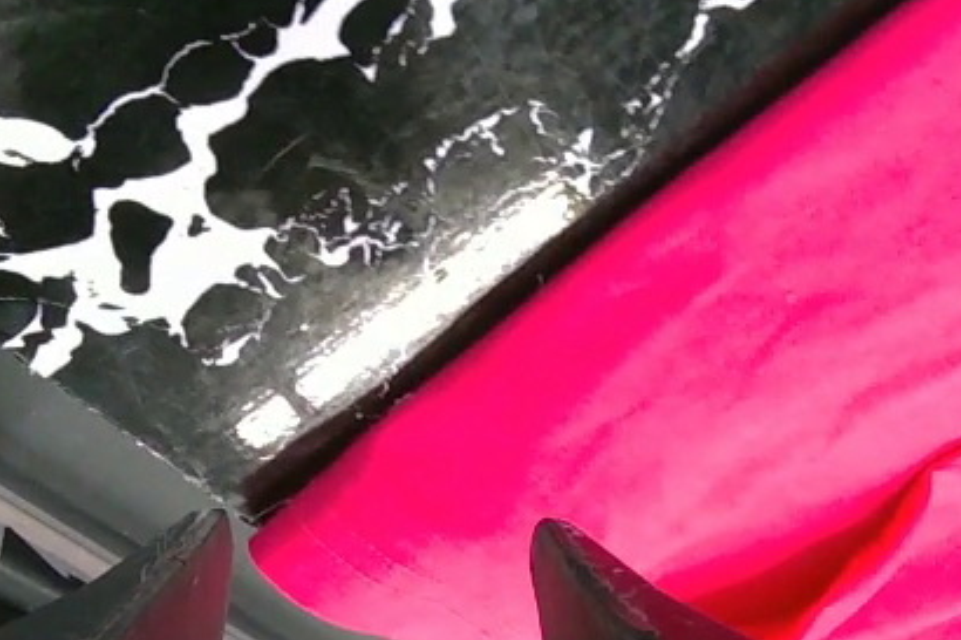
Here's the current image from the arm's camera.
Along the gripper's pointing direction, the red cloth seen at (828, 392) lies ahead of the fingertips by 0.056 meters.
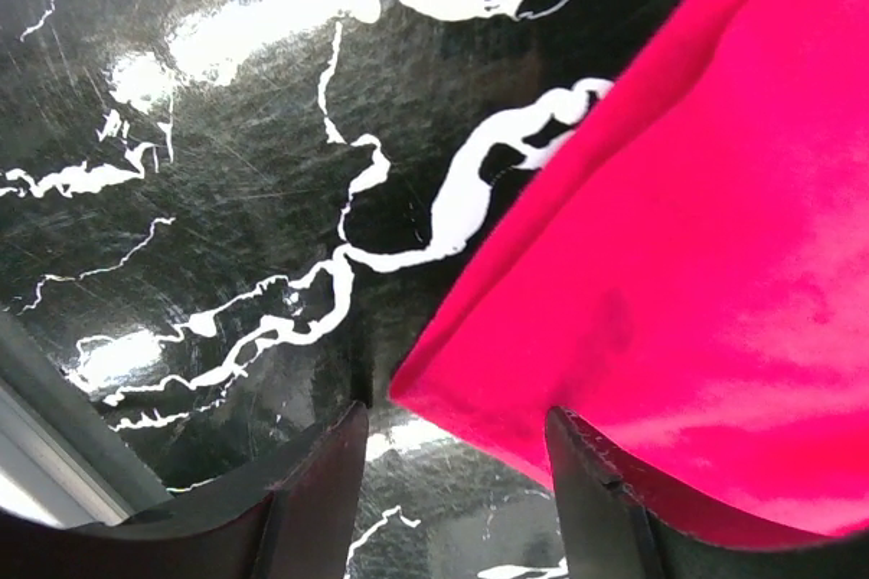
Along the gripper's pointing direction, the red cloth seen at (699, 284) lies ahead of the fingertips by 0.015 meters.
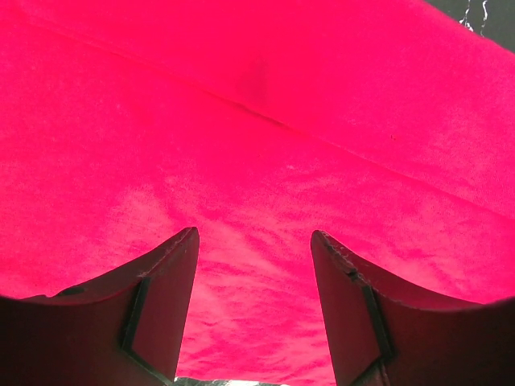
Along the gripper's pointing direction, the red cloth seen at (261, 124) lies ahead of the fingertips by 0.078 meters.
